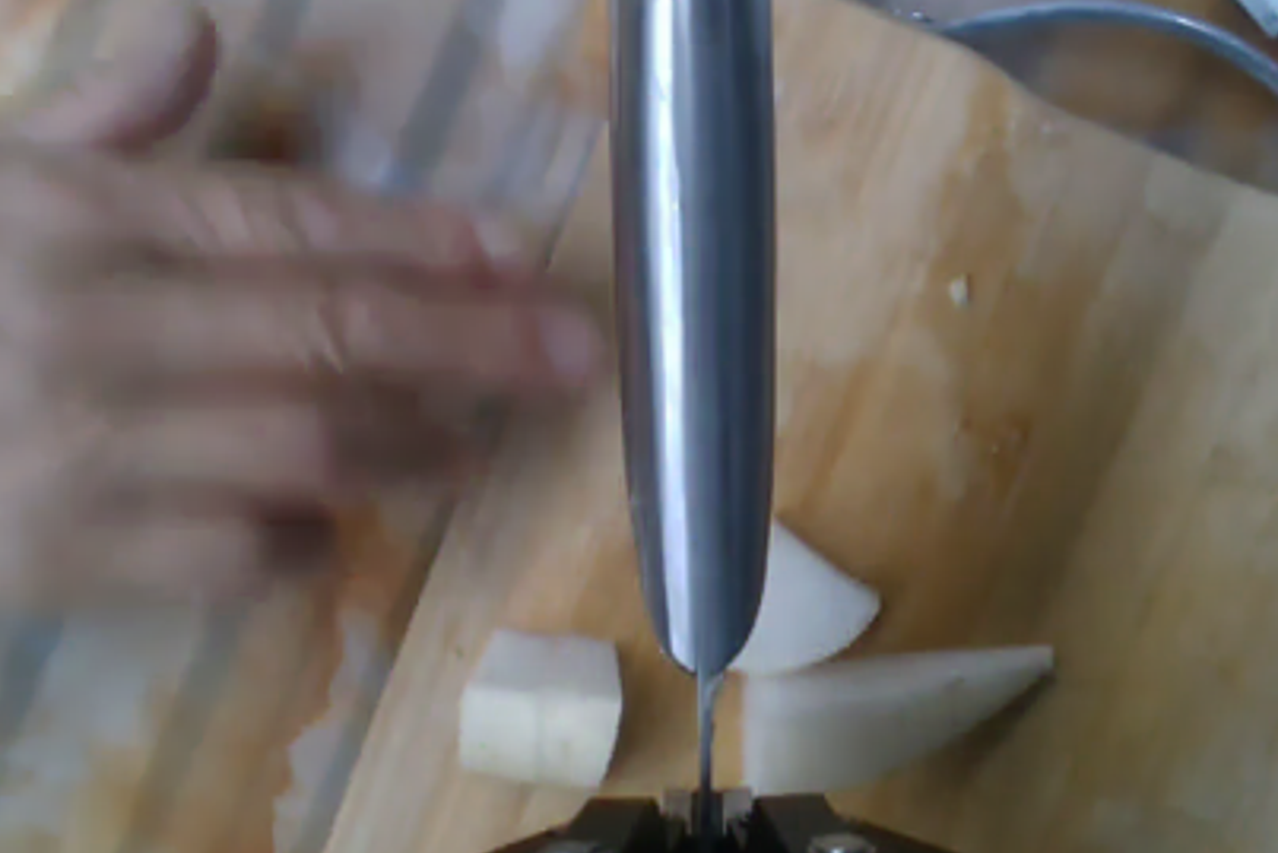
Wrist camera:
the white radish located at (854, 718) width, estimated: 2 centimetres
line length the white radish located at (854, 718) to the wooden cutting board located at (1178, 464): 10 centimetres
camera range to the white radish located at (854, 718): 32 centimetres
